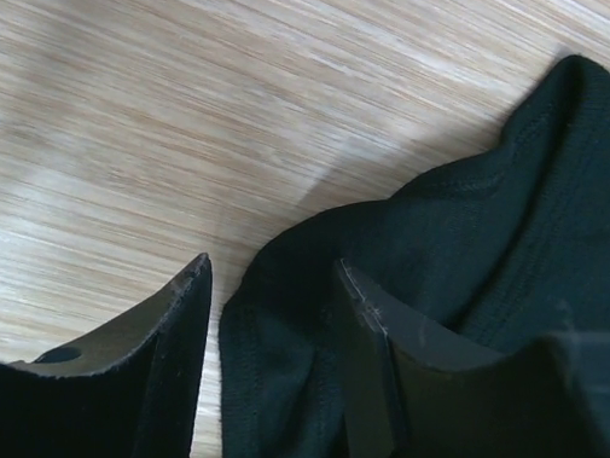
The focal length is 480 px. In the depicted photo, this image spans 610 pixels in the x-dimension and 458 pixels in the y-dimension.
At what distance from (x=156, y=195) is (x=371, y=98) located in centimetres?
7.5

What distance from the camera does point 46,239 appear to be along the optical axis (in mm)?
143

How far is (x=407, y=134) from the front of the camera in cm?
15.9

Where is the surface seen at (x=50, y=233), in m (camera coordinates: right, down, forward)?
(-0.079, 0.001, 0.143)

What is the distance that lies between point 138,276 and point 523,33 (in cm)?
15.1

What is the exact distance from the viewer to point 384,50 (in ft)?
0.49

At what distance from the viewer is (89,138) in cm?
13.7

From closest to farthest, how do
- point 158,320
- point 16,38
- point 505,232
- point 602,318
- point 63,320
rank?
1. point 158,320
2. point 16,38
3. point 63,320
4. point 505,232
5. point 602,318

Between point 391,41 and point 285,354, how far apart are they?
0.362 feet

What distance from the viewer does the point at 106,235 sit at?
5.79 inches

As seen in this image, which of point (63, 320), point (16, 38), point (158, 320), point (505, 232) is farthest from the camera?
point (505, 232)

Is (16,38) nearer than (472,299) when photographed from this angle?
Yes

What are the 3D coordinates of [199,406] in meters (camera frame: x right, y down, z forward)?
(-0.038, 0.064, 0.171)

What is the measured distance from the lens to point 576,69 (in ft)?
0.53

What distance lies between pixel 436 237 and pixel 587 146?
62mm

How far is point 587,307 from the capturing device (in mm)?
191

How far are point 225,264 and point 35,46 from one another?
0.09 meters

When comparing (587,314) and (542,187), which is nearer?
(542,187)

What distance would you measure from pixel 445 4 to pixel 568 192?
0.08 meters

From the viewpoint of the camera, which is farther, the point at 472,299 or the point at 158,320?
the point at 472,299

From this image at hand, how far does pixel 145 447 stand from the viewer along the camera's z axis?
0.07 metres

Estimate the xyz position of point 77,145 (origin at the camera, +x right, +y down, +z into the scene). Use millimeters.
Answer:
(-68, -25, 137)

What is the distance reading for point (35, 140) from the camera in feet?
0.44
